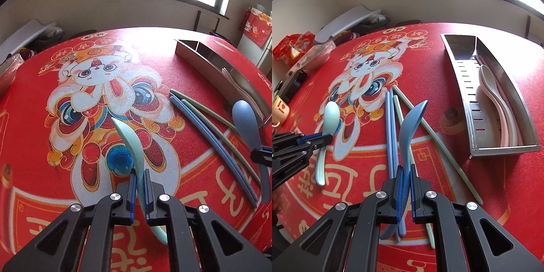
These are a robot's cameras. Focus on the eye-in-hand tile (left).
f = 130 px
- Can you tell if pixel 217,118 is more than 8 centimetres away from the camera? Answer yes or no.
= Yes.
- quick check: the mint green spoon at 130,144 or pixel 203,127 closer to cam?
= mint green spoon at 130,144
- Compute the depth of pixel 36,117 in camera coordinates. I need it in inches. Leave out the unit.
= 6.9
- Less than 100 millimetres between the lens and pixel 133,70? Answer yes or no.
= No.
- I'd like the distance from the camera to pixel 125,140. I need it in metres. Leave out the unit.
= 0.113
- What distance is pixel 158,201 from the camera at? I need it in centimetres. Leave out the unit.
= 7.6
